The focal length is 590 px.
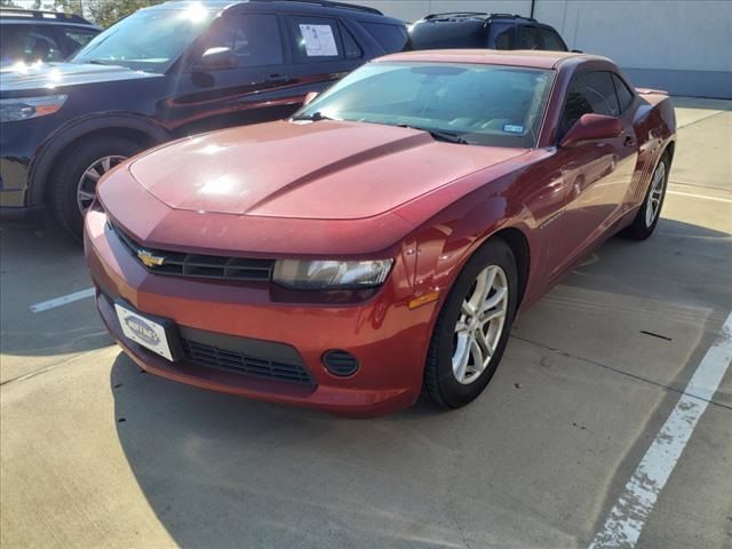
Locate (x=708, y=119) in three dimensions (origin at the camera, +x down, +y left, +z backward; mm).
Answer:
(-3064, -6773, -11633)

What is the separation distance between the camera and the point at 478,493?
2.13 metres

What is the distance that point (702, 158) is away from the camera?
822cm

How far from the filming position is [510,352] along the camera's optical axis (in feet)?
10.1

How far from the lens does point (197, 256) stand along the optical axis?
2.10 m

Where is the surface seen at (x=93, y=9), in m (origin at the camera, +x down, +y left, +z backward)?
(-10.08, 10.38, -22.39)

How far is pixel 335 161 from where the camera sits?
8.43ft

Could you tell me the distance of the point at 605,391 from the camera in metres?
2.75

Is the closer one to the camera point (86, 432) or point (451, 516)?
point (451, 516)

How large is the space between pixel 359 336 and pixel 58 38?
7105mm

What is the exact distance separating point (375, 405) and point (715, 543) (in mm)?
1207

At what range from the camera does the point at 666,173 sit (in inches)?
196

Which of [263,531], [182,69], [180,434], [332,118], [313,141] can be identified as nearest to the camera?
[263,531]

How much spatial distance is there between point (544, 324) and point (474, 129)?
1.20 meters

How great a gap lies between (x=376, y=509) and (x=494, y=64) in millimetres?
2520

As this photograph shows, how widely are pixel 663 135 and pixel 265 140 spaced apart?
328cm

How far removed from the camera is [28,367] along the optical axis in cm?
294

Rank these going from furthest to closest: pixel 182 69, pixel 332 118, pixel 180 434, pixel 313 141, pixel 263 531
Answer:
1. pixel 182 69
2. pixel 332 118
3. pixel 313 141
4. pixel 180 434
5. pixel 263 531

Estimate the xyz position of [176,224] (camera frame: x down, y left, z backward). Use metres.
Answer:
(-0.18, 0.69, -2.16)

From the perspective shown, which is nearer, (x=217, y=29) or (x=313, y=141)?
(x=313, y=141)

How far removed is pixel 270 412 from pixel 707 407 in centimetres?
196

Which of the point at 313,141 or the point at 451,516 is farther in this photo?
the point at 313,141

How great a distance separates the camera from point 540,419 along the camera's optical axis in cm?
255
